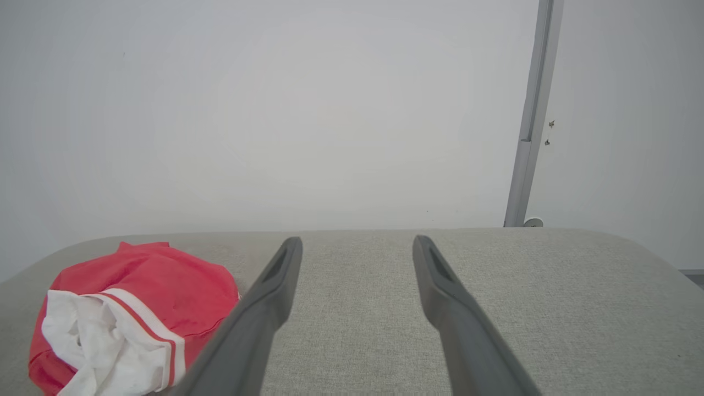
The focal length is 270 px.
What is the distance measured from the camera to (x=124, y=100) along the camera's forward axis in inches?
22.91

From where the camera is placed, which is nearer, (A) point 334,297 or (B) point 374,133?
(A) point 334,297

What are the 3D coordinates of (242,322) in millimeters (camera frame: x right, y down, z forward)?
(-28, 32, 69)

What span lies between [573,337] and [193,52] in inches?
28.27

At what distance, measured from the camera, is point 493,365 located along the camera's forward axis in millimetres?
59

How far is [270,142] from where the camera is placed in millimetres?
588

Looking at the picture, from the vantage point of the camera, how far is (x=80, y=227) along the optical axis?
0.761 metres

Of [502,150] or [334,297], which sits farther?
[502,150]

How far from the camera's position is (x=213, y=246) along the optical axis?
0.457m

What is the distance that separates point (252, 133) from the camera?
0.584 meters

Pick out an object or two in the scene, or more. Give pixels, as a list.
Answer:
- post [528,121]
- garment [165,280]

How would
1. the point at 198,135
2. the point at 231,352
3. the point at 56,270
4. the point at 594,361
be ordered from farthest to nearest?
the point at 198,135
the point at 56,270
the point at 594,361
the point at 231,352

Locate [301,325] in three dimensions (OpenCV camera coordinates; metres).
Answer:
(-0.051, 0.133, 0.283)

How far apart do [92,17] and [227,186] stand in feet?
1.395

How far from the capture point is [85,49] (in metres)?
0.543

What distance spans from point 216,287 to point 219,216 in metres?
0.435

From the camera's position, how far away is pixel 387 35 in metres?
0.483

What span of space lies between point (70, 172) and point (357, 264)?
0.823m
